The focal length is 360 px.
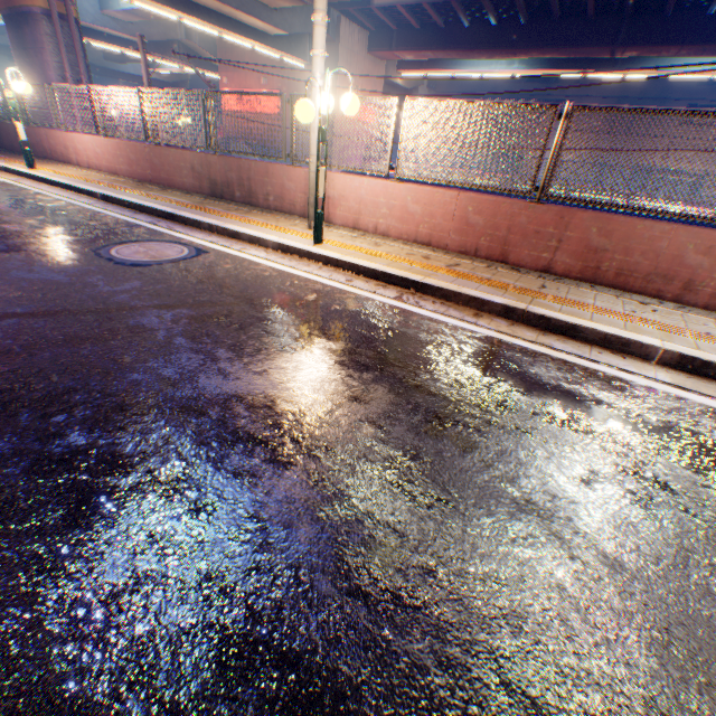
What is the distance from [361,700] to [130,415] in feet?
6.65

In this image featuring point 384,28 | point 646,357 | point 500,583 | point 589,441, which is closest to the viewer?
point 500,583

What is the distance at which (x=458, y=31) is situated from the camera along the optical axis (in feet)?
76.2

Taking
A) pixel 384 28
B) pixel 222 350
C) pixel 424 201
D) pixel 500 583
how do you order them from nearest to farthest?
pixel 500 583
pixel 222 350
pixel 424 201
pixel 384 28

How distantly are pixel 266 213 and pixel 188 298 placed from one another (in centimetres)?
490

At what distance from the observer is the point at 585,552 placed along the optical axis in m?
1.82

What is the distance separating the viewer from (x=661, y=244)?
4.89 m

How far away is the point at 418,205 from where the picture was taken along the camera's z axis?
21.2ft

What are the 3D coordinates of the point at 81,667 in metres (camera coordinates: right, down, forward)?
(-0.96, 1.07, 1.24)

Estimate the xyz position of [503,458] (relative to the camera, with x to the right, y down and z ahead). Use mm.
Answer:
(957, 657, 2348)

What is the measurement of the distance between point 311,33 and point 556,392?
28.5 meters

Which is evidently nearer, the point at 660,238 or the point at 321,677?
the point at 321,677

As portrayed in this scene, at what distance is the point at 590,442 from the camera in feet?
8.46

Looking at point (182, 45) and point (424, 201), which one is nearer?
point (424, 201)

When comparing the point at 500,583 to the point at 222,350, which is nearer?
the point at 500,583

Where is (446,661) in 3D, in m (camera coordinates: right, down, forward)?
(0.34, 1.15, 1.36)

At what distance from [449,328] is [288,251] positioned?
10.5 feet

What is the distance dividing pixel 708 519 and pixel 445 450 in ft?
4.99

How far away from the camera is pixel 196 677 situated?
124cm

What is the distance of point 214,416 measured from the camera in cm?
241

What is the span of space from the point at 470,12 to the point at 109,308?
94.4ft

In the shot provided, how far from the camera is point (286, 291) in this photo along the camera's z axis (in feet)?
15.1

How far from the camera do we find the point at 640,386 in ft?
11.1
